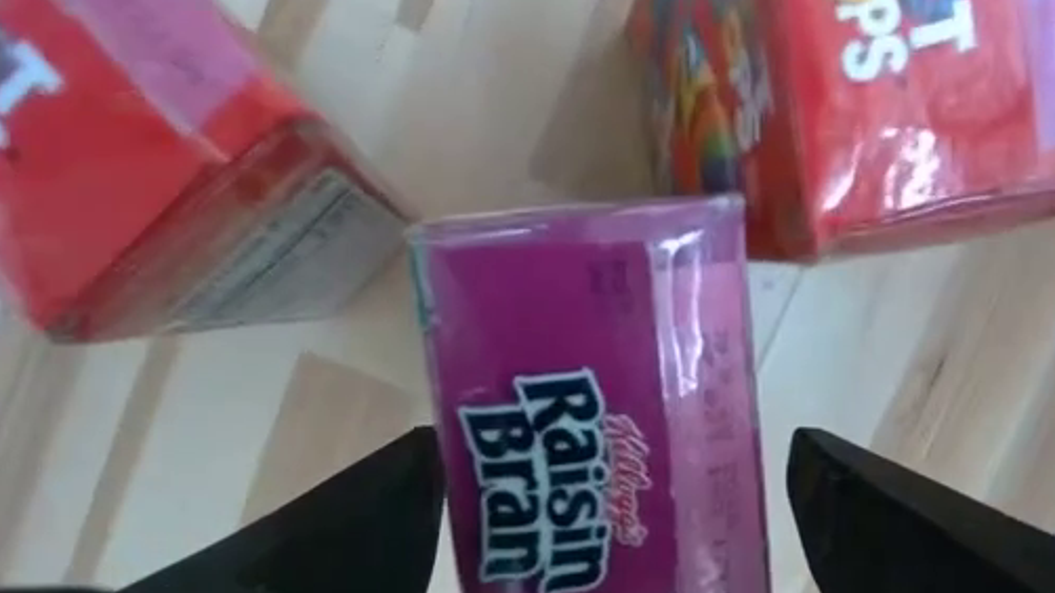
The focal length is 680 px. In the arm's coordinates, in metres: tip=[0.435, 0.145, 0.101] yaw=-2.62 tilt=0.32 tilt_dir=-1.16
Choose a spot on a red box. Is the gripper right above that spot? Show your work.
Red box: pixel (158, 202)
Spot straight below the gripper: (616, 457)
Gap right in the picture: about -0.059 m
Gap up in the picture: about 0.036 m
Picture right, in the arm's axes = (cos(yaw), sin(yaw)) = (cos(-2.62), sin(-2.62)) = (-0.867, -0.498)
Picture up, in the arm's axes = (-sin(yaw), cos(yaw)) = (0.498, -0.867)
Move = gap right * picture right + gap up * picture up = -0.059 * (-0.867, -0.498) + 0.036 * (0.498, -0.867) = (0.069, -0.002) m
Target = tip + move = (0.435, 0.145) + (0.069, -0.002) = (0.504, 0.143) m
Length of the move = sqrt(0.069^2 + (-0.002)^2) = 0.069 m
Lined up (within 0.02 m)? 0.069 >= 0.02, so no
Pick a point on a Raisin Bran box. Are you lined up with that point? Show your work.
Raisin Bran box: pixel (583, 299)
Spot straight below the gripper: (616, 457)
Gap right in the picture: about -0.007 m
Gap up in the picture: about 0.024 m
Picture right, in the arm's axes = (cos(yaw), sin(yaw)) = (cos(-2.62), sin(-2.62)) = (-0.867, -0.498)
Picture up, in the arm's axes = (-sin(yaw), cos(yaw)) = (0.498, -0.867)
Move = gap right * picture right + gap up * picture up = -0.007 * (-0.867, -0.498) + 0.024 * (0.498, -0.867) = (0.018, -0.017) m
Target = tip + move = (0.435, 0.145) + (0.018, -0.017) = (0.453, 0.128) m
Length of the move = sqrt(0.018^2 + (-0.017)^2) = 0.025 m
Lined up (within 0.02 m)? 0.025 >= 0.02, so no
